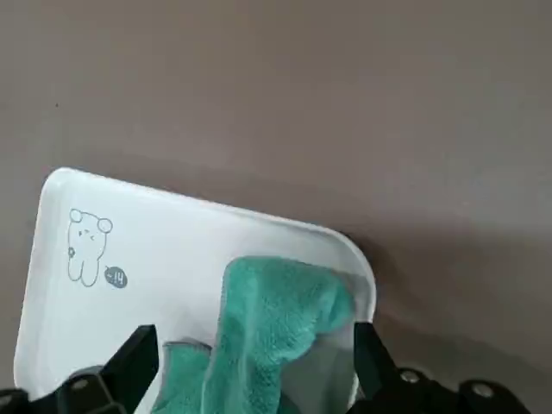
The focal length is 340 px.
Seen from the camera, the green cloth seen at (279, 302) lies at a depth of 0.167 meters.
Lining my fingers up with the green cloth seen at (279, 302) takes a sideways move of 0.009 meters right.
